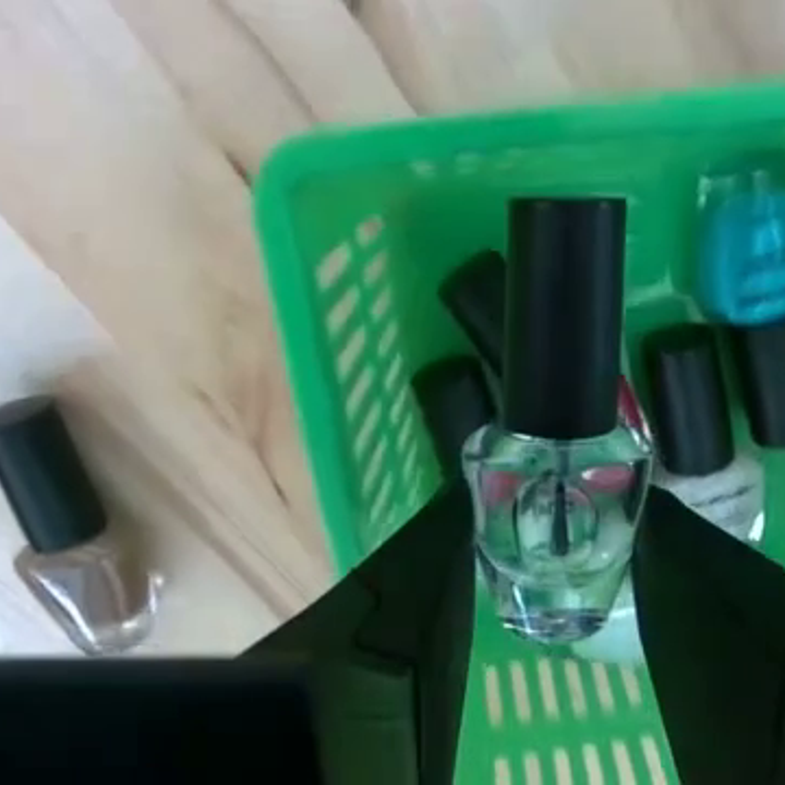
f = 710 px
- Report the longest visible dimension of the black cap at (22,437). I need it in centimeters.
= 3.3
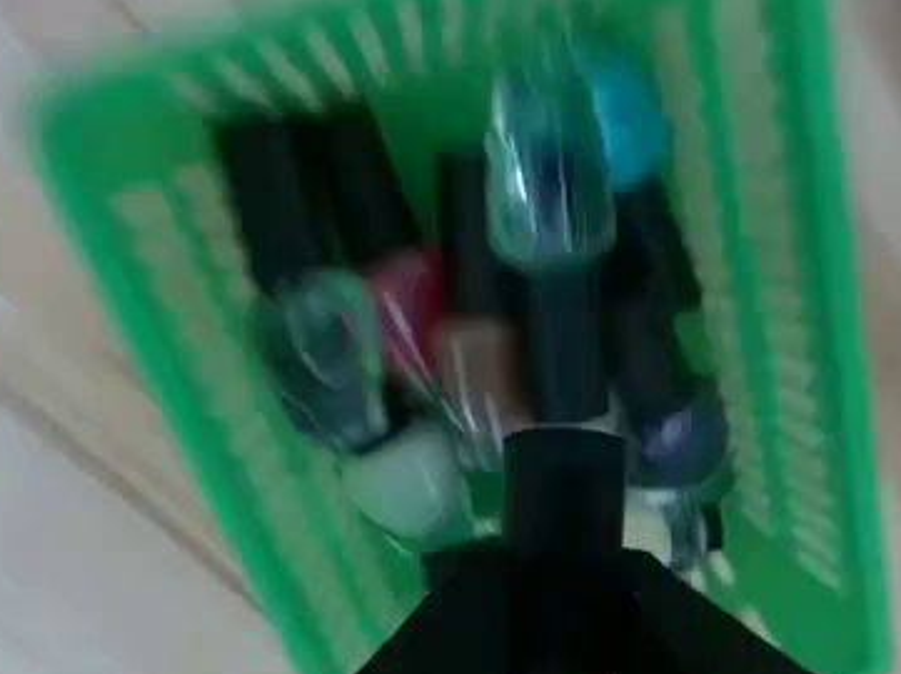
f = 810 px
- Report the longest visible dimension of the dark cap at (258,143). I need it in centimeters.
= 2.5
